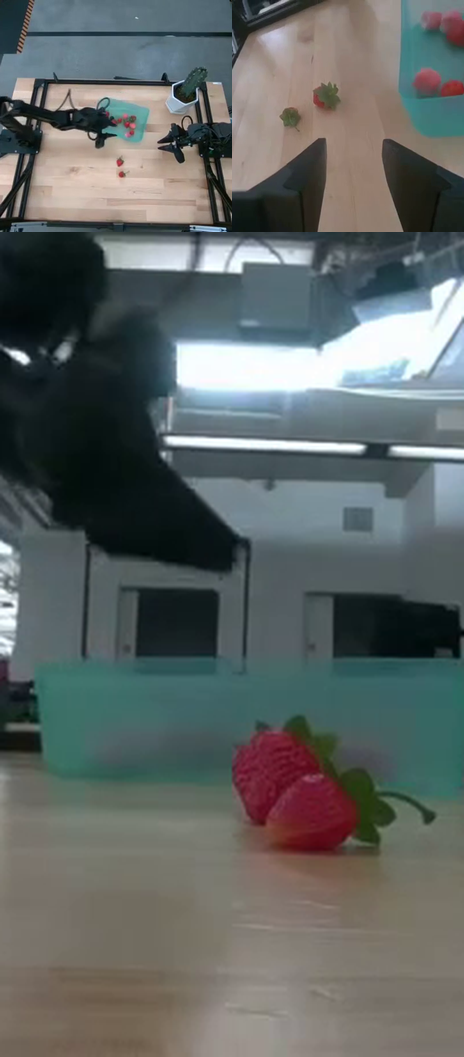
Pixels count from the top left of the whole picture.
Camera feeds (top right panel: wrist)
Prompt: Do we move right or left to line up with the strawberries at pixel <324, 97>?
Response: Left.

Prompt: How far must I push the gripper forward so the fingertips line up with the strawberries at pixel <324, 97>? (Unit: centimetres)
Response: 18.3 cm from the fingertips.

